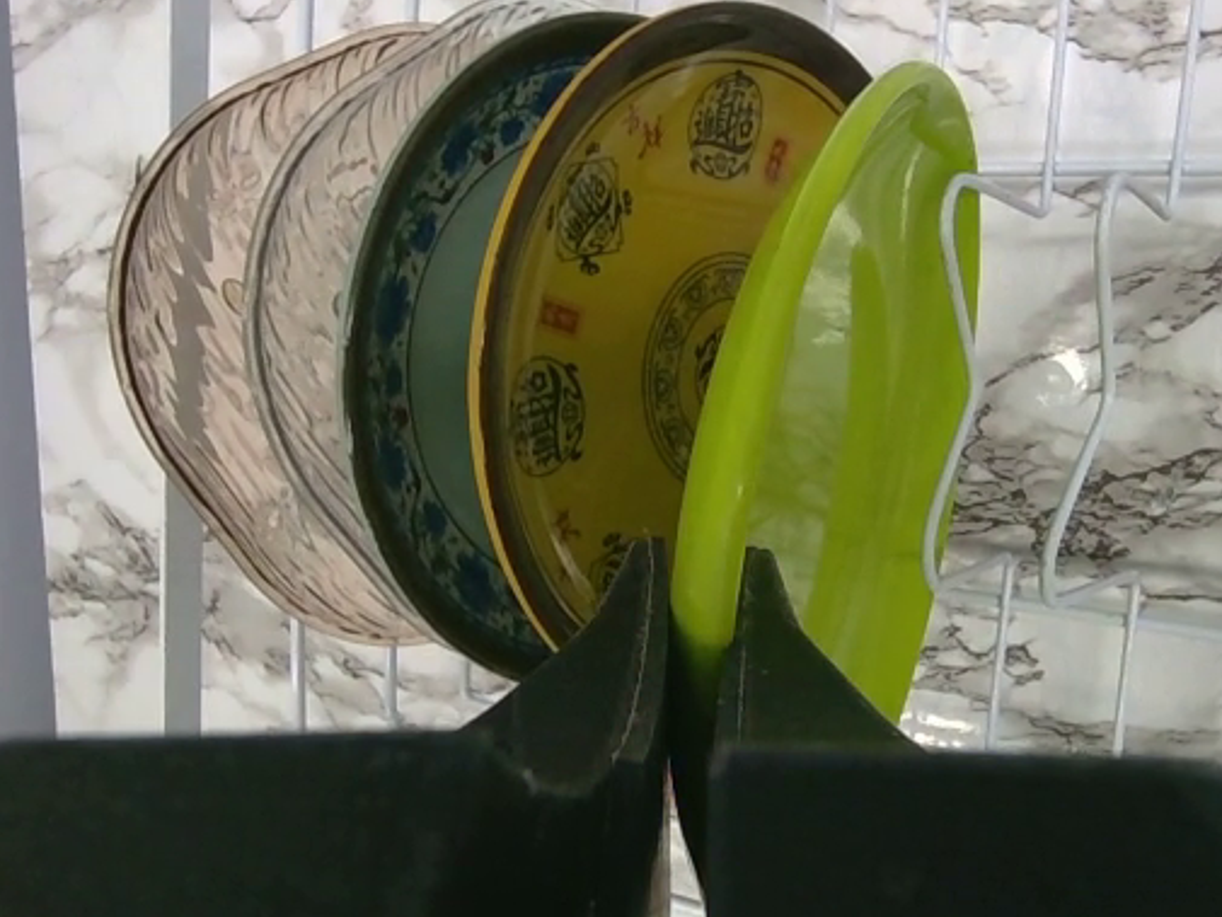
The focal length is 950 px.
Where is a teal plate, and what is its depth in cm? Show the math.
Location: (458, 156)
Edge pixels: (429, 623), (510, 36)
Apparent size = √((510 − 429)² + (623 − 36)²) = 593 px
Real size ≈ 11.3 cm
Depth = focal length × real size ÷ apparent size = 950 × 11.3 ÷ 593 = 18.1 cm
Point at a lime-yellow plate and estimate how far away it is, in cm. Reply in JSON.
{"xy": [833, 410], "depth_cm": 18.6}
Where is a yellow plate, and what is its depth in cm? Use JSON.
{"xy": [652, 180], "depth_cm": 19.1}
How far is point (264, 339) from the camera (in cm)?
16.6
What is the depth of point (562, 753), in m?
0.072
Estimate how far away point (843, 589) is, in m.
0.202
